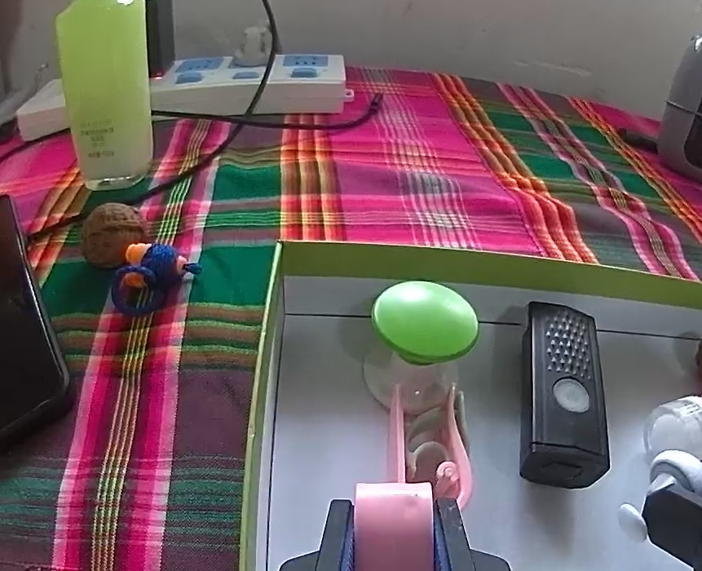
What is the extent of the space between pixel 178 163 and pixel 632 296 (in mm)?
255

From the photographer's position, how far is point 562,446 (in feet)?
0.431

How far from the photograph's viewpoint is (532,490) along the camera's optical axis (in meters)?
0.142

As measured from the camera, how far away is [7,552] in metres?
0.115

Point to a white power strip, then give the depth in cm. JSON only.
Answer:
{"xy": [245, 82], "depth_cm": 32.8}

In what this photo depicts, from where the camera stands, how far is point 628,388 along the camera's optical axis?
17.7 centimetres

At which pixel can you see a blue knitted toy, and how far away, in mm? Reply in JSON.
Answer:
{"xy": [152, 270], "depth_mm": 187}

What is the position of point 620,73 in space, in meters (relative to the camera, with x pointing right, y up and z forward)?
(0.322, 0.284, 0.527)

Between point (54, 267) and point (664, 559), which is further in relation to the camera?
point (54, 267)

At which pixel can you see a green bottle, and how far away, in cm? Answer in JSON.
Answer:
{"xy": [103, 54], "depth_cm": 21.7}

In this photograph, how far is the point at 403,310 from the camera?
0.154 metres

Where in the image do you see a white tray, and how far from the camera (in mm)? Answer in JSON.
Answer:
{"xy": [311, 290], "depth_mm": 185}

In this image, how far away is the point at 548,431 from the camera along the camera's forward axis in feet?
0.441

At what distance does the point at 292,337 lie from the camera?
7.24 inches

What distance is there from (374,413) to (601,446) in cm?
7.4

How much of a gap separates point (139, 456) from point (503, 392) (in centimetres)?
12.8

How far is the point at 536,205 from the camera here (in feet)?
0.869

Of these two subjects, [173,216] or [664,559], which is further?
[173,216]

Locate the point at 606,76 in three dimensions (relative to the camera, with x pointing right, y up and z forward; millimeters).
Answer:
(303, 276, 531)

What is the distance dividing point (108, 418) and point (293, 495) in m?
0.072

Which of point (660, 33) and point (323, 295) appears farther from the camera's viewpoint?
point (660, 33)
